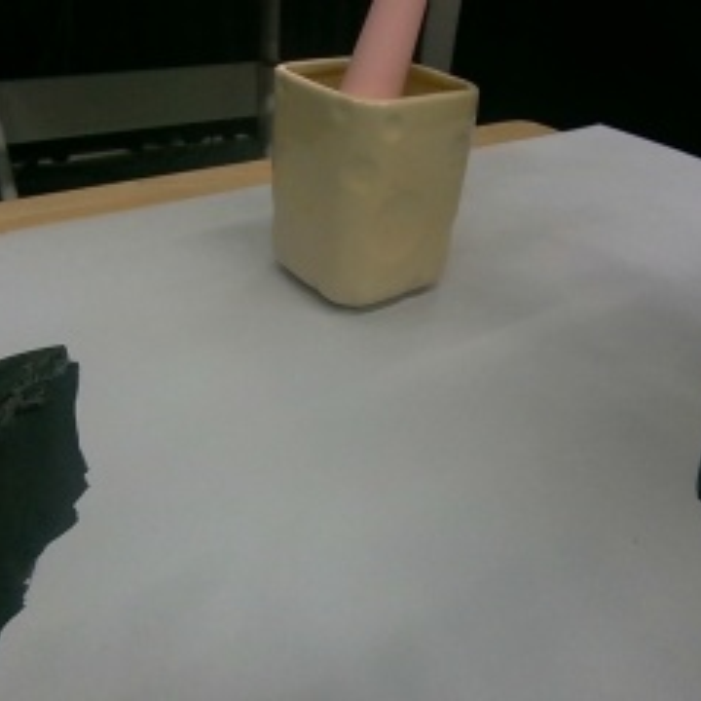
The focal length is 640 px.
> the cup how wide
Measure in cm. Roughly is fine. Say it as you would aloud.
ten centimetres
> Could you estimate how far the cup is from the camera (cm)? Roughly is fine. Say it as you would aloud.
twenty-nine centimetres
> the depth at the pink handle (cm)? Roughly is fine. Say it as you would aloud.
thirty centimetres
